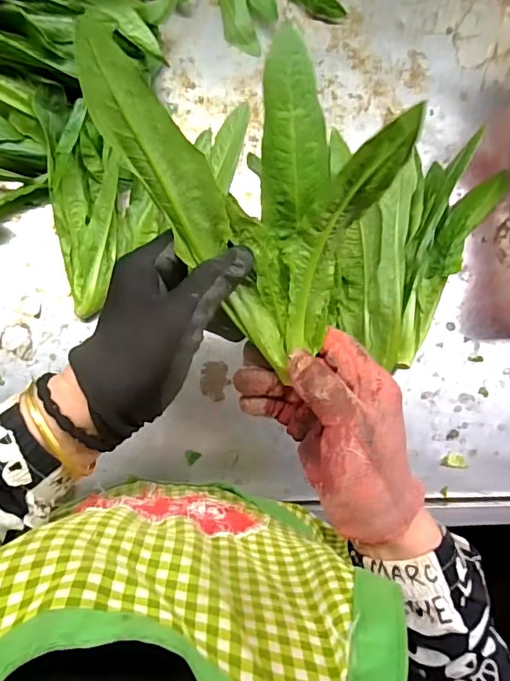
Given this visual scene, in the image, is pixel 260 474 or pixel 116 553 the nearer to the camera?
pixel 116 553

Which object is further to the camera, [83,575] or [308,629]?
[308,629]

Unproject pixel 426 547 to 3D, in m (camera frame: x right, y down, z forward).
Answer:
(0.101, 0.122, 0.306)

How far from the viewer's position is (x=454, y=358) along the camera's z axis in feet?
1.670

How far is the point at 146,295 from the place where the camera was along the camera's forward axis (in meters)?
0.284

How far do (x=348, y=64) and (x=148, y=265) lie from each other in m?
0.351

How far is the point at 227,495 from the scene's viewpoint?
0.412m

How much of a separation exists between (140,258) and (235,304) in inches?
2.52

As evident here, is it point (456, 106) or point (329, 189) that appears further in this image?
point (456, 106)

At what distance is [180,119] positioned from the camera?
48.8cm

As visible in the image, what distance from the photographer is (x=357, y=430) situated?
0.297 meters

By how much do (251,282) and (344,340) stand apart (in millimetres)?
73

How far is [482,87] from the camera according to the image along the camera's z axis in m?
0.524

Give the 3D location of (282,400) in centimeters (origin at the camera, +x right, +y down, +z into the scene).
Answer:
(1.9, 4.2, 36.1)

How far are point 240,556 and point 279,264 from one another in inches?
6.73

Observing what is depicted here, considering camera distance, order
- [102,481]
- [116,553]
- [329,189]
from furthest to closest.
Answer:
[102,481] → [329,189] → [116,553]

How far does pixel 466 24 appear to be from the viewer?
0.522m

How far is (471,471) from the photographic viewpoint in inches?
19.92

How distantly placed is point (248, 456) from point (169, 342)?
0.781 feet

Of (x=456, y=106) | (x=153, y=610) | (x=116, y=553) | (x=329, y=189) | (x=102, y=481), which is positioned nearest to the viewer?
(x=153, y=610)

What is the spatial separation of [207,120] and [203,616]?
431 millimetres

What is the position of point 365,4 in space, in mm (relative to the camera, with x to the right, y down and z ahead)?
(109, -332, 510)

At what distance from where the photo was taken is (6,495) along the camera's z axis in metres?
0.277
